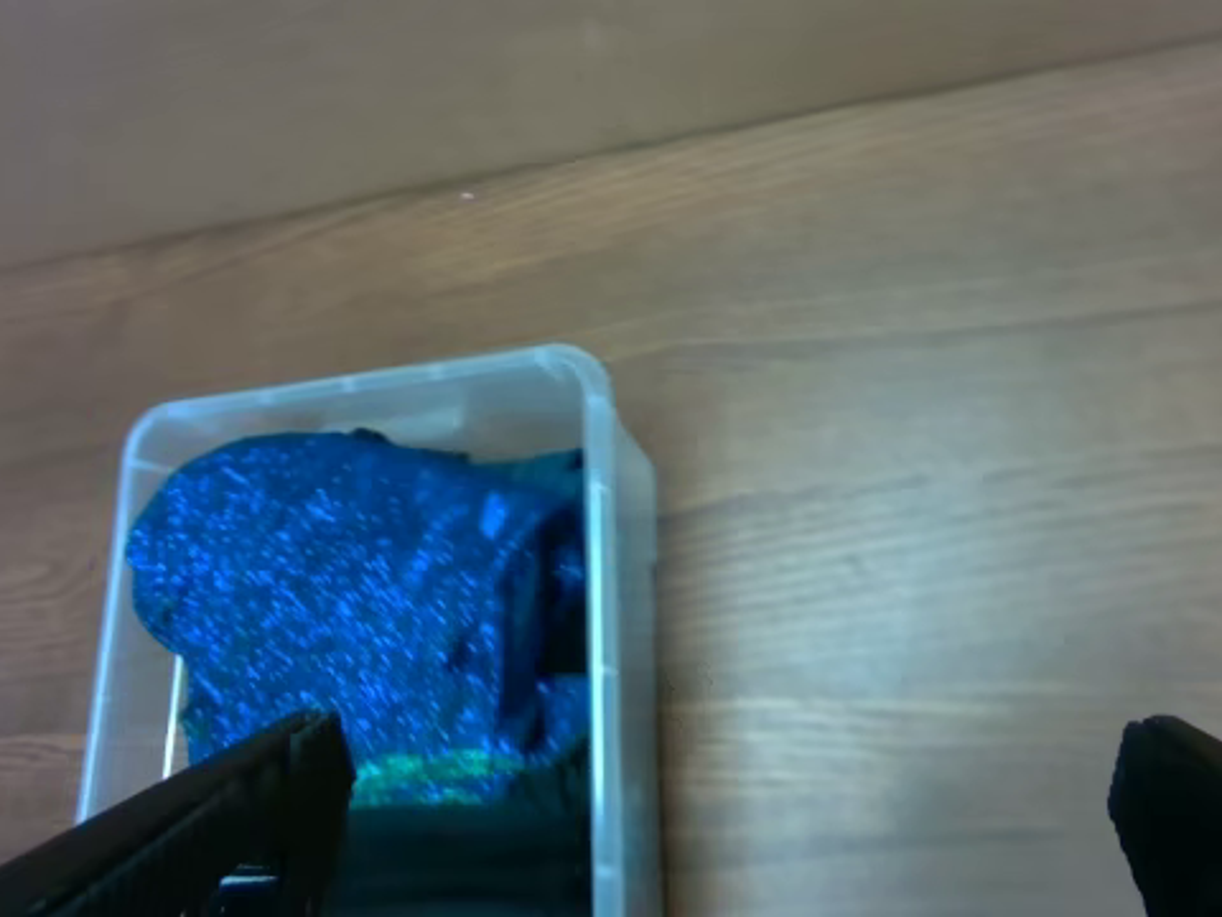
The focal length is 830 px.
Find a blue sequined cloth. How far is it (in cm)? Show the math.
Position in the image: (362, 564)
Edge pixels: (353, 435), (361, 802)
Apparent size = √((361 − 353)² + (802 − 435)²) = 367 px
True size ≈ 17.1 cm
Distance from the camera = focal length × true size / apparent size = 830 × 17.1 / 367 = 38.7 cm
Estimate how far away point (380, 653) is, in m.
0.359
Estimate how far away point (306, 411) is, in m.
0.441
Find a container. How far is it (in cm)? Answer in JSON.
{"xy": [520, 403], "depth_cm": 43.0}
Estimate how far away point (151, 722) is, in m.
0.428
